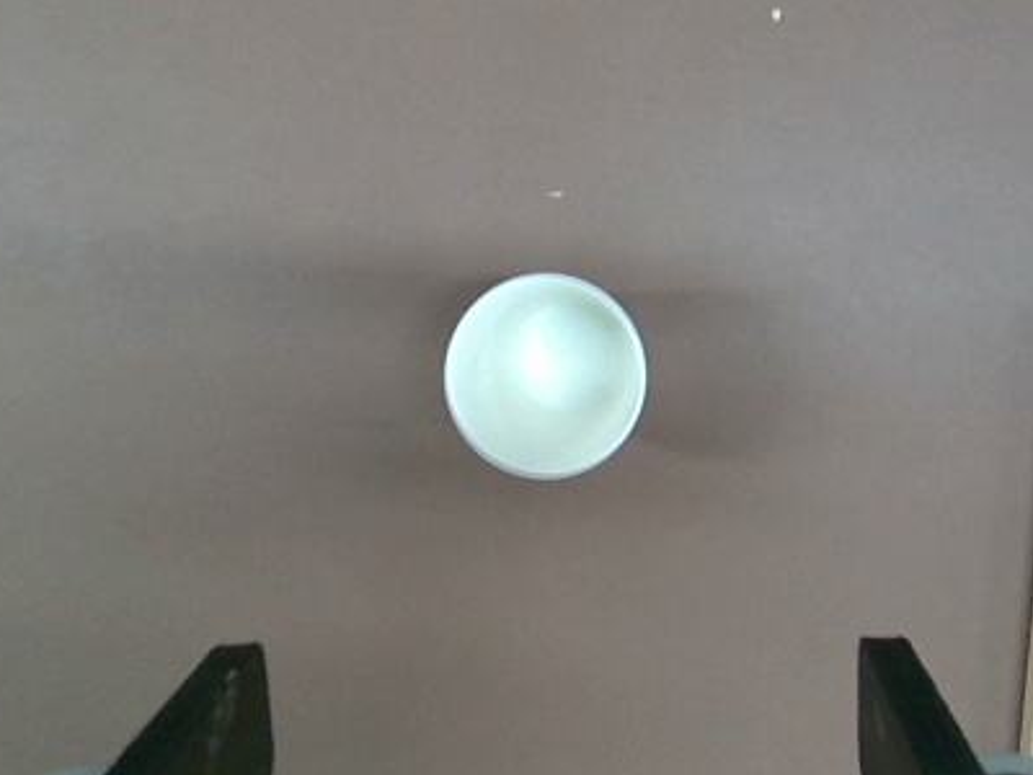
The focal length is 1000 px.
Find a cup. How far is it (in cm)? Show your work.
Position in the image: (546, 362)
Edge pixels: (544, 272), (544, 479)
Size in pixels = 479 - 272 = 207 px
True size ≈ 9.0 cm
Distance = focal length · true size / size in pixels = 1000 · 9.0 / 207 = 43.5 cm
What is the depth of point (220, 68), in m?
0.467
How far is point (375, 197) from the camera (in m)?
0.462
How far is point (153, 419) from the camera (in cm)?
47.4
